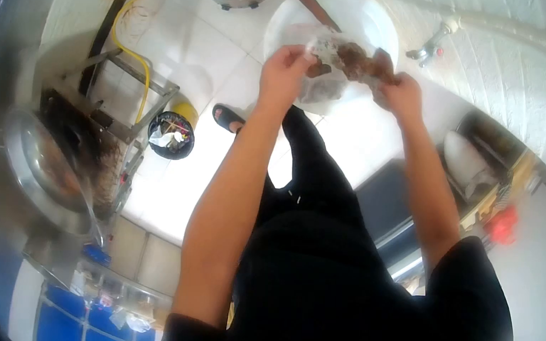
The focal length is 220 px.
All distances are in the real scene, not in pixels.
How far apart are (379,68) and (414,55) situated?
0.089 meters

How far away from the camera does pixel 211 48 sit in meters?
1.078

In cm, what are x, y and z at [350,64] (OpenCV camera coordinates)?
(20.1, -27.8, 49.4)

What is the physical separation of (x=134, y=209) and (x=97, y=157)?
1714 mm

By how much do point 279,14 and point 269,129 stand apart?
0.472 m

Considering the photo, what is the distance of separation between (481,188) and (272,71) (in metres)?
2.232

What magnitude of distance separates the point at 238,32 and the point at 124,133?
794mm

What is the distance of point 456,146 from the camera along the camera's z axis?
171.9 centimetres

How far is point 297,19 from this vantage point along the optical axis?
56.3 centimetres

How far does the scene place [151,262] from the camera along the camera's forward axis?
196.2 cm

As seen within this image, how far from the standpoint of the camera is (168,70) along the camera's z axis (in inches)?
45.40

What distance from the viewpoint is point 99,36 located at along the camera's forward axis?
0.827m

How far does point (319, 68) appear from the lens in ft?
1.971

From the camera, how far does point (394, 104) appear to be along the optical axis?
34.1 cm

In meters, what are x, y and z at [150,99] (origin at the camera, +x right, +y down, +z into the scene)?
(-0.852, -0.473, 1.277)

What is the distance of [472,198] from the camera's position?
1.347 meters

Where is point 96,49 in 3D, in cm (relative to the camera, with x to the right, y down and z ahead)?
(-115.7, -74.7, 87.6)
